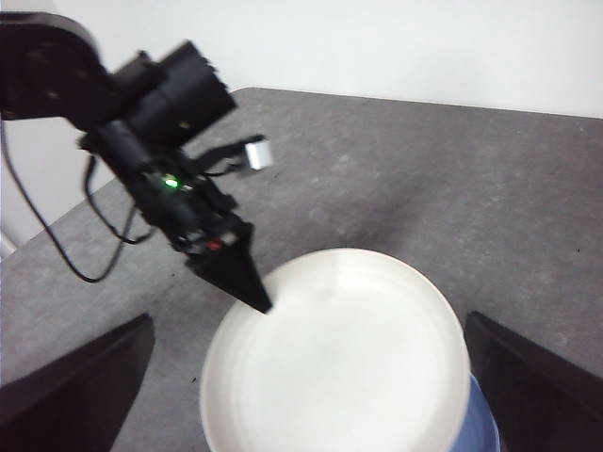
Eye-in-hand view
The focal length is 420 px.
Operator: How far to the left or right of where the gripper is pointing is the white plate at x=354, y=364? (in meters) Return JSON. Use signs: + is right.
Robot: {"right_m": 0.034}
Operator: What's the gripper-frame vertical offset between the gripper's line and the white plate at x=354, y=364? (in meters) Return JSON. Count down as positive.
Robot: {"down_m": 0.147}
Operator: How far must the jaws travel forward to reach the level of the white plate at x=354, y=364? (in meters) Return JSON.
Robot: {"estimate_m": 0.161}
